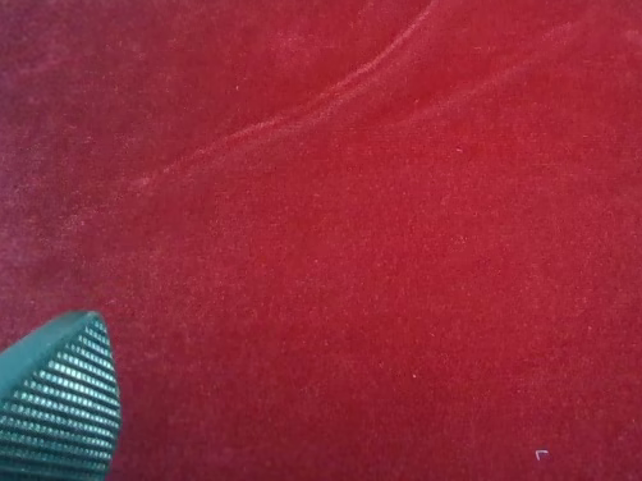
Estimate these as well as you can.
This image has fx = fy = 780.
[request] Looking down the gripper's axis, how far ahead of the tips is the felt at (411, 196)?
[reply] 11.1 in.
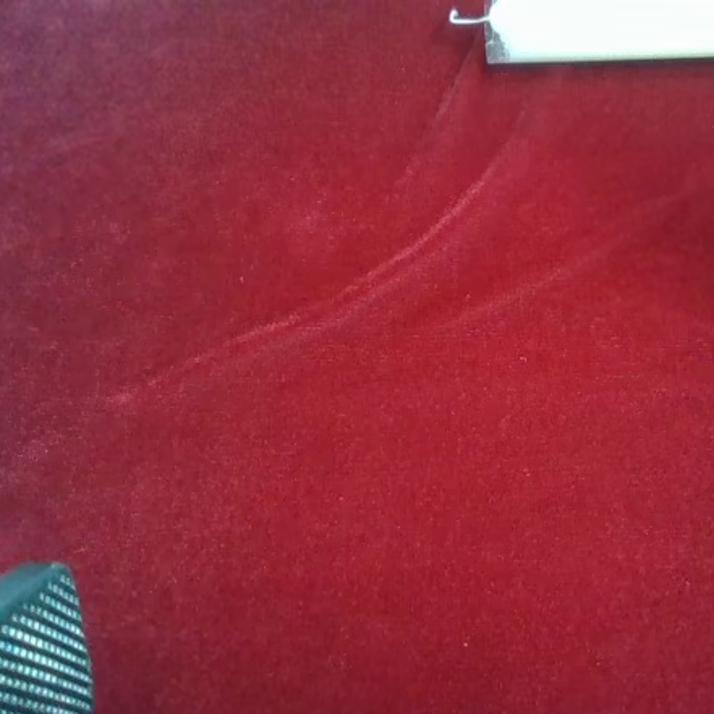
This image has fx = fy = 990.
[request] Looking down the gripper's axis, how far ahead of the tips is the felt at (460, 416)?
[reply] 11.1 in.
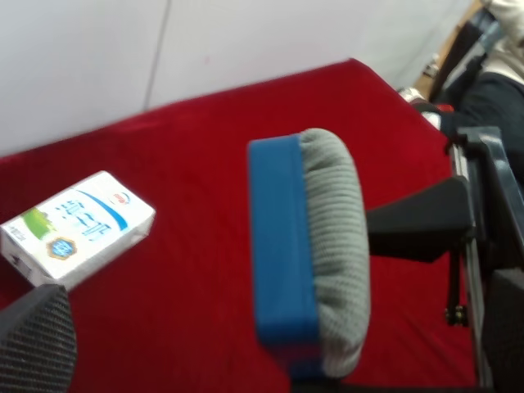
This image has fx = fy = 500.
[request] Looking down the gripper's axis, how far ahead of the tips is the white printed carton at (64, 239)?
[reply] 10.3 in.
